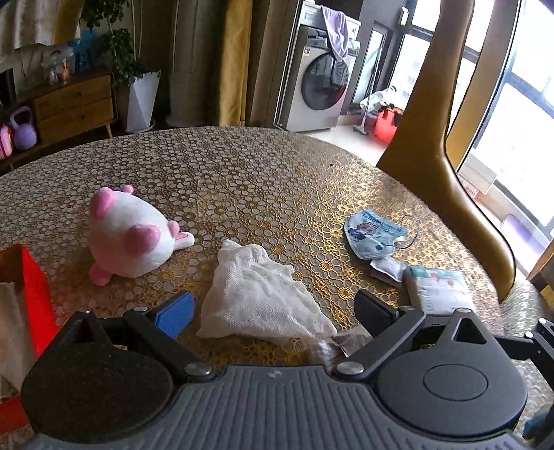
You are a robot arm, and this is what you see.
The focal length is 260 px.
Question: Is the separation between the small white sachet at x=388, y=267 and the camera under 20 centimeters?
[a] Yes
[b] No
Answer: b

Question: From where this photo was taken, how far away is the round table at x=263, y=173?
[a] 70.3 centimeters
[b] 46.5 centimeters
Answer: b

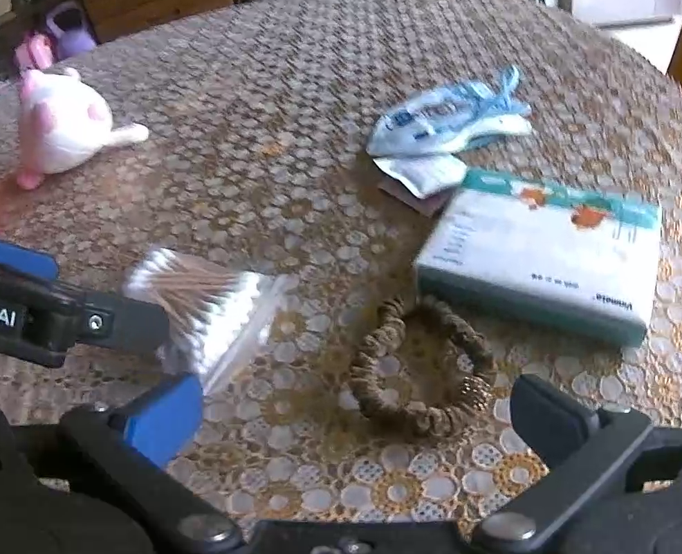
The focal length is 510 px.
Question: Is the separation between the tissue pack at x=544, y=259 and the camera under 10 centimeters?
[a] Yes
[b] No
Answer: b

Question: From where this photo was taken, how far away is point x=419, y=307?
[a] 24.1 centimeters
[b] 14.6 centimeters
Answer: a

